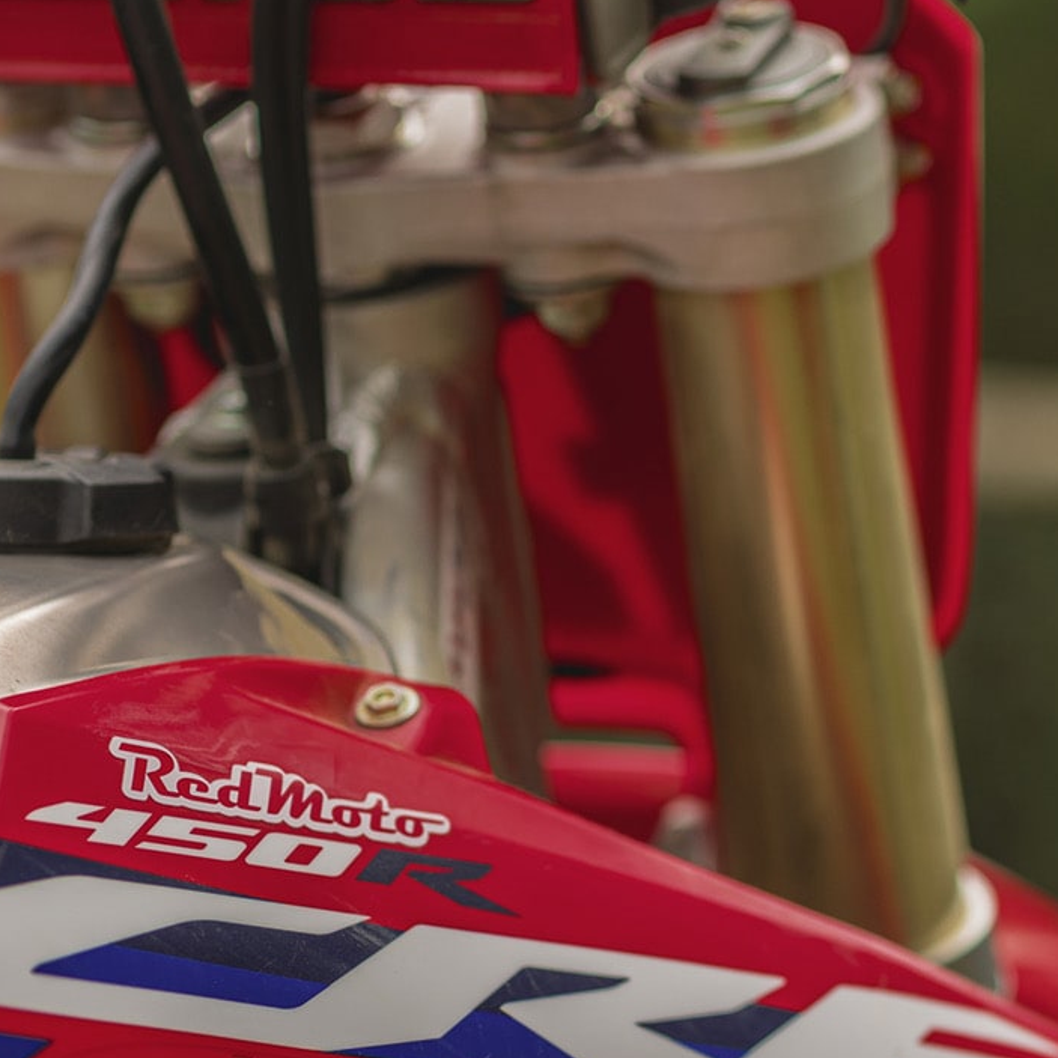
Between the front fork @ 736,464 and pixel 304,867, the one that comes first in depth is pixel 304,867.
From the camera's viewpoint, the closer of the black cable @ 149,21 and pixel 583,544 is the black cable @ 149,21.
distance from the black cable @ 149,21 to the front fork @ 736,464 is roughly 18 cm
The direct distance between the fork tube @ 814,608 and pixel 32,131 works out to 24 cm.
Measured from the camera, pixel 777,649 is 105 cm away.
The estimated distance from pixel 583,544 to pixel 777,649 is 13 cm.
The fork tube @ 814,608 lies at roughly 105 cm from the camera.
